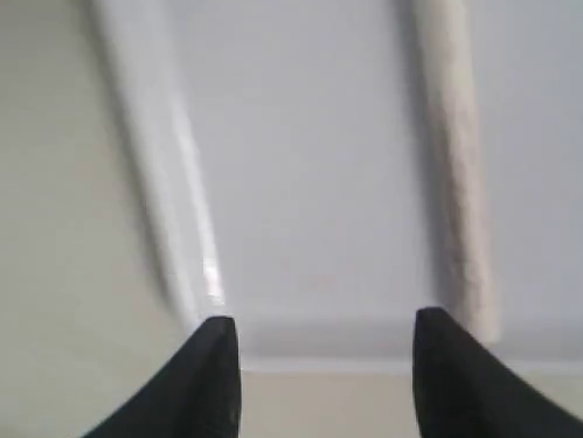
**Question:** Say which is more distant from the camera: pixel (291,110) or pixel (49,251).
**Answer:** pixel (49,251)

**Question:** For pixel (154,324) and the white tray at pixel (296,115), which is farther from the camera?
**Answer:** pixel (154,324)

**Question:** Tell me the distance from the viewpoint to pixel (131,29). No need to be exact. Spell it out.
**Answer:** one hundred ninety-two millimetres

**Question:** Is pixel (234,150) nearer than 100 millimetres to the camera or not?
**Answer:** no

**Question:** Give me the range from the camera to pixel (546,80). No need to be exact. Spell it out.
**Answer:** one hundred eighty-four millimetres

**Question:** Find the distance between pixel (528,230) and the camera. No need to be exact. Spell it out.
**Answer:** two hundred six millimetres

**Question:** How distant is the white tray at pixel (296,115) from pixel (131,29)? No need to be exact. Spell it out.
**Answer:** sixty-one millimetres

